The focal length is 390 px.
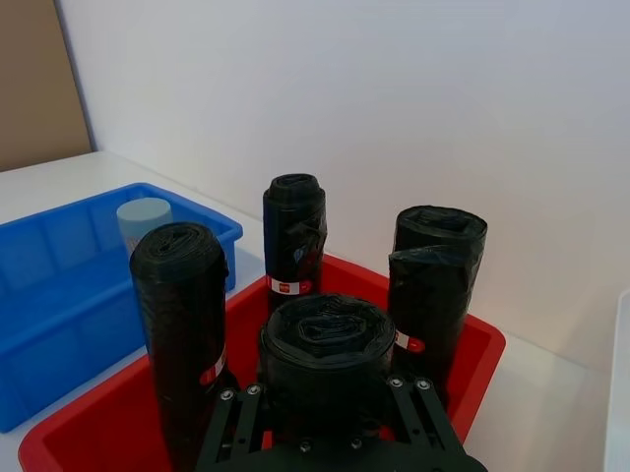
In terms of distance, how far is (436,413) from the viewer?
13.0 cm

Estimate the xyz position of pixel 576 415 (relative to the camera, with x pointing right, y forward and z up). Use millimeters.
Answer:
(174, 253, -118)

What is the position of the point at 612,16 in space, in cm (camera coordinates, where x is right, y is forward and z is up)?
(18.9, 24.4, 14.0)

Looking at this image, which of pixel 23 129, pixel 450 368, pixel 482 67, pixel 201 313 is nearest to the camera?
pixel 201 313

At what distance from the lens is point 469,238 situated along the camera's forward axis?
0.194 meters

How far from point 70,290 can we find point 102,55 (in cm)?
42.9

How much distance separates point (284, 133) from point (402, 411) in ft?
1.232

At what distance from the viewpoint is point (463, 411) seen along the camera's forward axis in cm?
21.5

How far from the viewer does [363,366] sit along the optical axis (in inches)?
4.68

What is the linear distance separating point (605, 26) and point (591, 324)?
22.7 centimetres

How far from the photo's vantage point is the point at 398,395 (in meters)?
0.133

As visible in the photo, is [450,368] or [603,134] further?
[603,134]

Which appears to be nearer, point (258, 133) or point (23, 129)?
point (258, 133)

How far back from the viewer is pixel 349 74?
372mm

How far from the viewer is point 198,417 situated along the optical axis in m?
0.212

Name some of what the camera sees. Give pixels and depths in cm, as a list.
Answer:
- jar (144,221): 35.9 cm

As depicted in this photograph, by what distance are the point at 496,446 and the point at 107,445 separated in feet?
0.837

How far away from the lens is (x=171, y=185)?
626 mm
